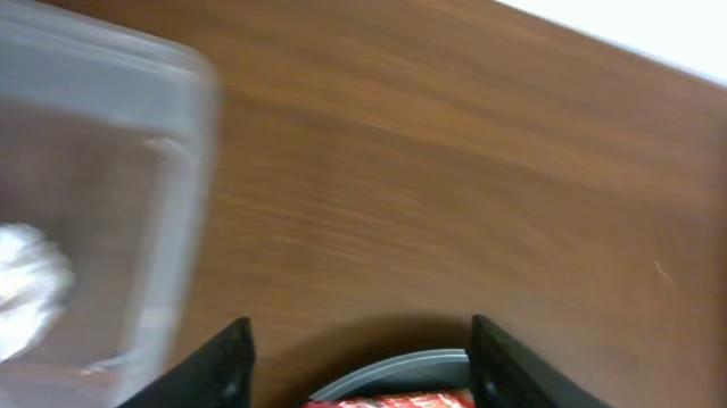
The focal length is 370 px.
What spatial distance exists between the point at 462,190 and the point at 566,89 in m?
0.15

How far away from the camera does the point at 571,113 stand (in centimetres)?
33.4

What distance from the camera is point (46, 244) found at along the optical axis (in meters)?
0.23

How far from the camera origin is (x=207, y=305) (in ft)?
0.80

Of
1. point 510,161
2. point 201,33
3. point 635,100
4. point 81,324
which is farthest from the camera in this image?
point 635,100

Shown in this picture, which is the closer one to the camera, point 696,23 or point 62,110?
point 62,110

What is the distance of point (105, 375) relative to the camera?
0.23m

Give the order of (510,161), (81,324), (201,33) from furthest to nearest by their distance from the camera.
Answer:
(510,161)
(201,33)
(81,324)

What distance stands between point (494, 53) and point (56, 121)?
0.34 m

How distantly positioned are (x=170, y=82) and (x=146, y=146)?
0.161 feet

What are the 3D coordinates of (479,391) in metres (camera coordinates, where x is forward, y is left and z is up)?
(0.086, -0.027, -0.044)

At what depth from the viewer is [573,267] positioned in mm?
312

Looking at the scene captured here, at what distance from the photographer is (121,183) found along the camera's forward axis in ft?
0.79

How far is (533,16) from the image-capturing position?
33.9 centimetres

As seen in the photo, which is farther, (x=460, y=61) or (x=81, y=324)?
(x=460, y=61)

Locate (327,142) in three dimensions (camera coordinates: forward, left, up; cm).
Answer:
(27.9, 2.7, 4.6)

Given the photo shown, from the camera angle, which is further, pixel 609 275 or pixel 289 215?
pixel 609 275

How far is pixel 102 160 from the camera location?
0.793ft

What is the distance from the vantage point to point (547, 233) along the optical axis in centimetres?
31.1

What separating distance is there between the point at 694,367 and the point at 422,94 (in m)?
0.34

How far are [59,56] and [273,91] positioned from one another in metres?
0.14

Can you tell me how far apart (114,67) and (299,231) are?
17.0 cm

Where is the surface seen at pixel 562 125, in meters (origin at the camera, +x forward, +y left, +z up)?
(0.330, -0.179, 0.071)
